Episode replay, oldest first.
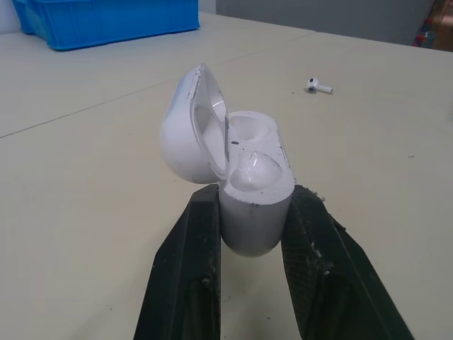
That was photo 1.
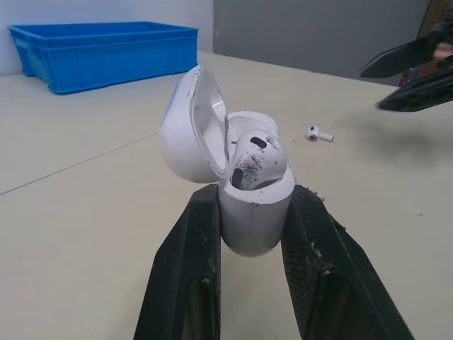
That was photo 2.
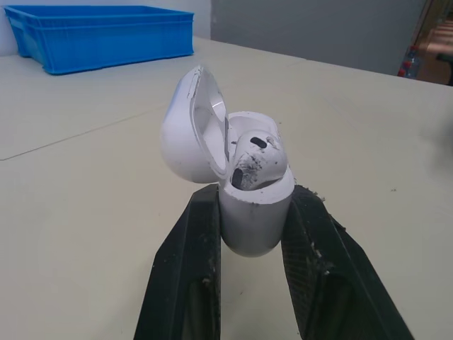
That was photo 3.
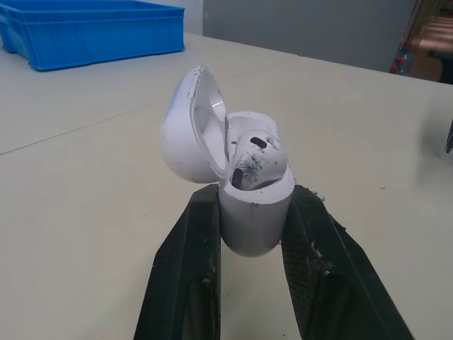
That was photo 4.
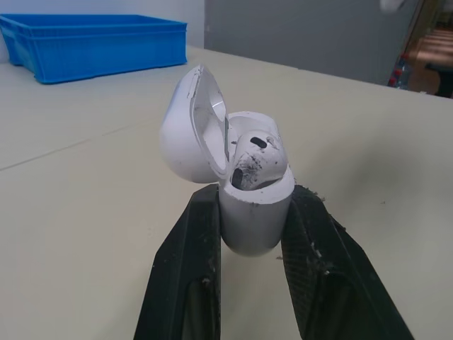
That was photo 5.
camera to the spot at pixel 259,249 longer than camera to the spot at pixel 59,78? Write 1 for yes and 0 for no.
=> 0
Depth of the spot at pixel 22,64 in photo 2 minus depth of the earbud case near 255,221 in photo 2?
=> Approximately 0.431 m.
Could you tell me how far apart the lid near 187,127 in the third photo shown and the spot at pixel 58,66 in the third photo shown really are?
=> Approximately 0.452 m.
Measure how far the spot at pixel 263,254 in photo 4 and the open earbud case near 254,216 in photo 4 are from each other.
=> Approximately 0.018 m.
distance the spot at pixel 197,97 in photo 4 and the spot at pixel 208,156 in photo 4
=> Approximately 0.017 m.
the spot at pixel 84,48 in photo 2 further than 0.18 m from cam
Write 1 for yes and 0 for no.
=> 1
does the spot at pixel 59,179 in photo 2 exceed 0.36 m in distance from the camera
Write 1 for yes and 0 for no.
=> 0
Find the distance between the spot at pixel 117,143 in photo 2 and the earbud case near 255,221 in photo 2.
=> Approximately 0.249 m.
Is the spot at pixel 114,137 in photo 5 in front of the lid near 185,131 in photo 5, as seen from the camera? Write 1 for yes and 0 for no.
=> 0
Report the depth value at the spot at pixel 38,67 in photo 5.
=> Approximately 0.401 m.
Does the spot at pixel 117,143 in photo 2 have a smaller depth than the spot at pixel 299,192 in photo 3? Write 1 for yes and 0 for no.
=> 0
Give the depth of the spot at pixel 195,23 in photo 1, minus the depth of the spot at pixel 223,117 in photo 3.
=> 0.472 m.
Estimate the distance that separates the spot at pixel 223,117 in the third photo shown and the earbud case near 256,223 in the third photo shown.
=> Approximately 0.034 m.
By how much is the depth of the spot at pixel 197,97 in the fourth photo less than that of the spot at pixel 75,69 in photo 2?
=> 0.339 m.
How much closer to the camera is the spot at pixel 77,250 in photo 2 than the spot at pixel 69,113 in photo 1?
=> 0.086 m.
